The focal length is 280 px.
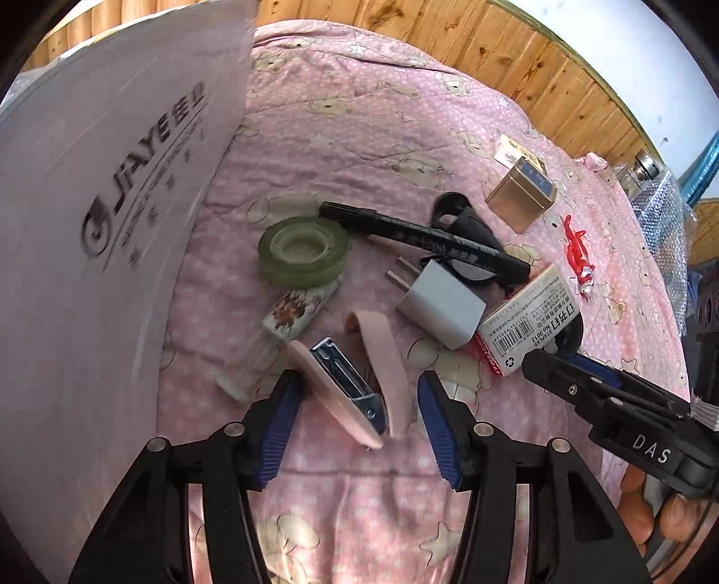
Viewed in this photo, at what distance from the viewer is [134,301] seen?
0.083 m

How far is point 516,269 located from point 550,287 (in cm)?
2.9

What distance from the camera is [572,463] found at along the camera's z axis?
5.2 cm

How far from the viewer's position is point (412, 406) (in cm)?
11.8

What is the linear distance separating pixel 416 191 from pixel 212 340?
0.177 meters

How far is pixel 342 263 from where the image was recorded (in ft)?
0.455

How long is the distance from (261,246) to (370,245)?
0.066 metres

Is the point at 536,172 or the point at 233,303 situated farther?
the point at 536,172

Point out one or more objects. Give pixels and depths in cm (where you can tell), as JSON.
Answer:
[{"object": "pink stapler", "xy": [354, 386], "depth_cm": 11.1}, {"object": "bed", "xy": [359, 130], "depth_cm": 22.3}, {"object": "cardboard box", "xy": [104, 215]}]

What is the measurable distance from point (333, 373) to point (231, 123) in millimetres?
195

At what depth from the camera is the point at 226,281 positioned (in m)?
0.134

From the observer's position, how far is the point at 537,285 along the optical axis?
0.138 m

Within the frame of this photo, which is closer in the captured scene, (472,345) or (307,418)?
(307,418)

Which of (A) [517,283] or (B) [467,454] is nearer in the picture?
(B) [467,454]

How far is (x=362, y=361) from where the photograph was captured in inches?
5.18

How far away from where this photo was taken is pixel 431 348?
0.149 meters

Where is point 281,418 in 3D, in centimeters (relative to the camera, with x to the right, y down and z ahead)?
(-2.8, 4.1, 9.0)

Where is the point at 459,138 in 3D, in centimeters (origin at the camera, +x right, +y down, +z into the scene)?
(12.1, -20.0, 27.2)
